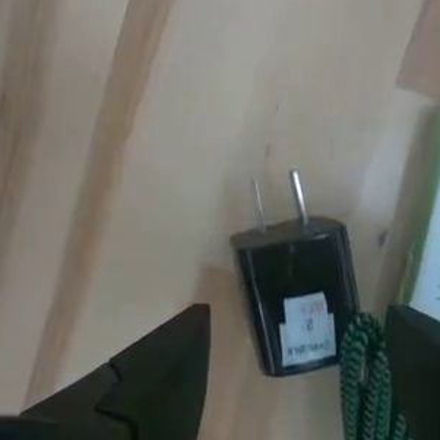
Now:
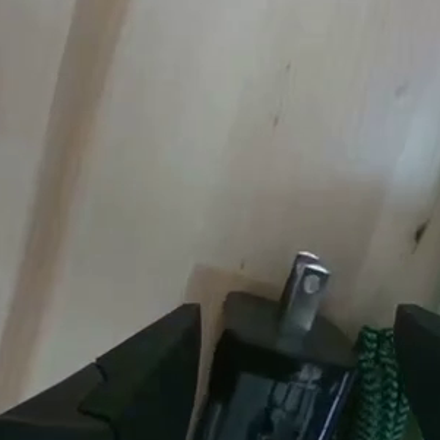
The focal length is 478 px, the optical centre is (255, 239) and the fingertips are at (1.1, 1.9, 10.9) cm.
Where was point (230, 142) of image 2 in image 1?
[231, 165]
